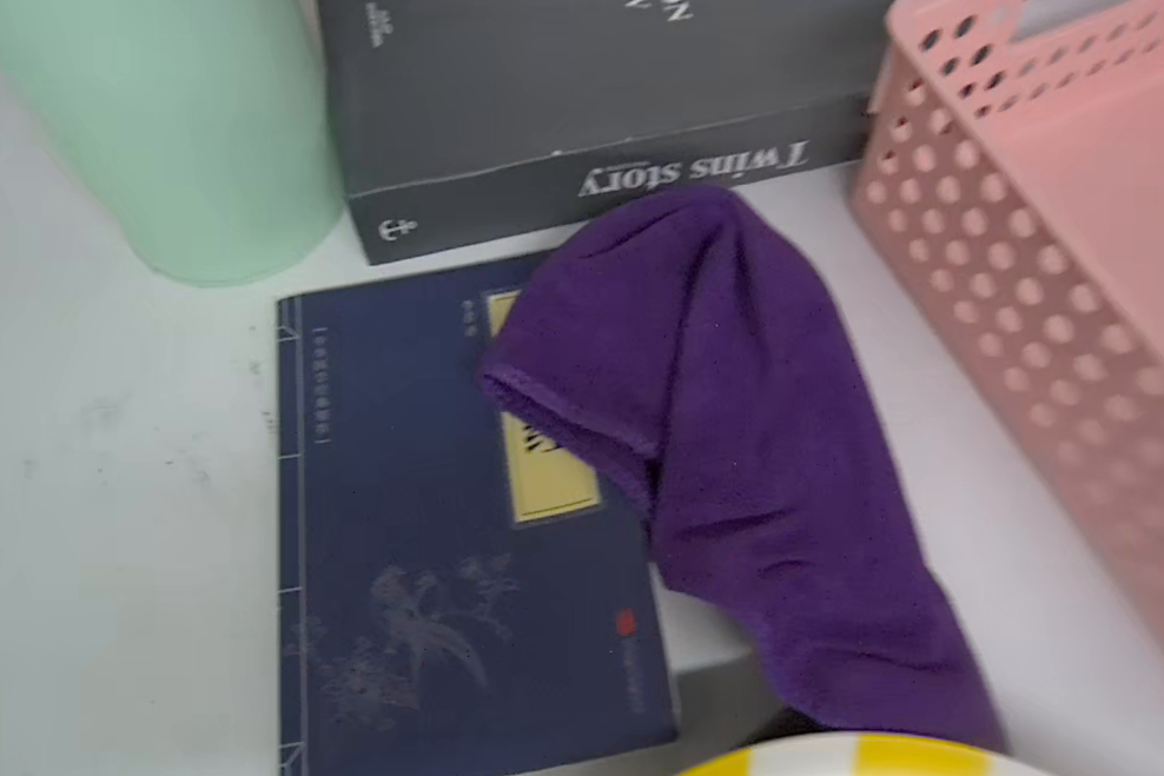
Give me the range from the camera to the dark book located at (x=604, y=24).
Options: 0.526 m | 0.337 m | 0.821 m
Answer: 0.337 m
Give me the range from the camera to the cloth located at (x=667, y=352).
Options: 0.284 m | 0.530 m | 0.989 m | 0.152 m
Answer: 0.284 m
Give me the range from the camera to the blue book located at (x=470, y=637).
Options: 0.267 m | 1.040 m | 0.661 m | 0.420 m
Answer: 0.267 m
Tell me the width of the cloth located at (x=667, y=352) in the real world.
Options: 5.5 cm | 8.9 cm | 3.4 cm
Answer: 8.9 cm
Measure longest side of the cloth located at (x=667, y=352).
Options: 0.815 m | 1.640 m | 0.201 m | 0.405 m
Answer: 0.201 m
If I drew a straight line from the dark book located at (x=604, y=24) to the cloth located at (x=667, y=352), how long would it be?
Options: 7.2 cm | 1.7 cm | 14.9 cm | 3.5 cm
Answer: 14.9 cm
